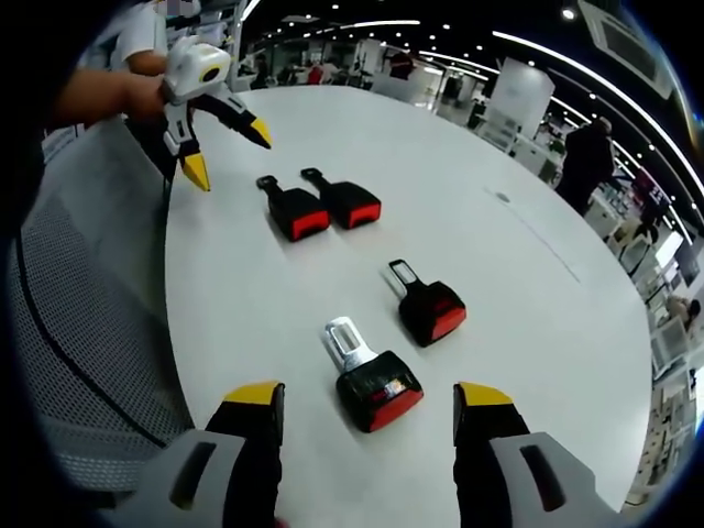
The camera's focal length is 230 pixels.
Question: Depth of the point at (364, 116) from the viewer, in centimetres? Format: JSON
Answer: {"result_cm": 68.9}

Question: What is the distance between the camera and the point at (182, 369), in centimetres? Format: JSON
Answer: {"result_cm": 14.1}

Question: At what distance from the camera does the point at (367, 111) appear, in centimetres? Format: JSON
Answer: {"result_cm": 75.8}

Question: Distance from camera to the point at (183, 309): does it exceed 40cm? Format: JSON
Answer: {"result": false}

